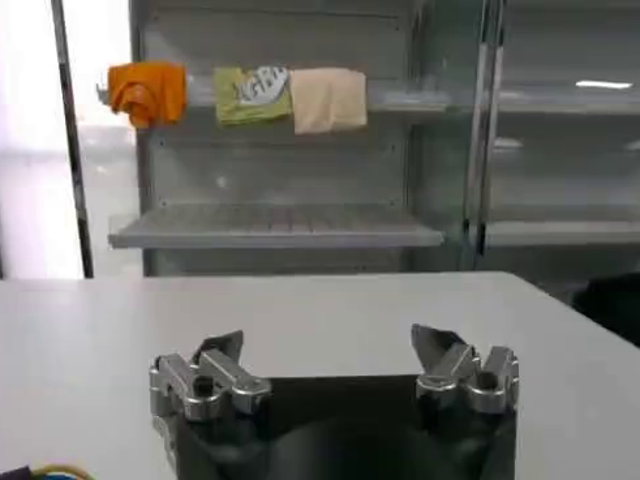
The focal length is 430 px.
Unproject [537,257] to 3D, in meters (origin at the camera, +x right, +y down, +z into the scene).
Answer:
(0.816, 0.066, 1.609)

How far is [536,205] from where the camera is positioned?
1602 mm

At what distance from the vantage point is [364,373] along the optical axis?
14.89 inches

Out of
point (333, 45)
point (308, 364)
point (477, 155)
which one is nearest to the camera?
point (308, 364)

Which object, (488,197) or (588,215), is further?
(588,215)

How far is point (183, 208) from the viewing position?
147.3 centimetres

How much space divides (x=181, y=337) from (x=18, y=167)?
1650 millimetres

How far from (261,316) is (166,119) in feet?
2.49

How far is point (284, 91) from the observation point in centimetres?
108.9

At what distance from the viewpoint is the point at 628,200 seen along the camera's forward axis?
1.63 meters

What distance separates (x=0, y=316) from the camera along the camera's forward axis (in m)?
0.48

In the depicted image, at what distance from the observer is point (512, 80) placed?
1.51 meters

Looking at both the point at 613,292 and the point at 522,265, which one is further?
the point at 522,265

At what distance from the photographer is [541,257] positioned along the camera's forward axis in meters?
1.61

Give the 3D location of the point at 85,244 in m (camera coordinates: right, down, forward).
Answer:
(-0.561, 0.011, 1.027)

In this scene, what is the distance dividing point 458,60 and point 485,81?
0.15 metres

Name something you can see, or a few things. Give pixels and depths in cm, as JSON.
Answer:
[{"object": "orange garment", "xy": [149, 91], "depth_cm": 105.6}]

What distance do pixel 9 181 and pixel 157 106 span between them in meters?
1.03
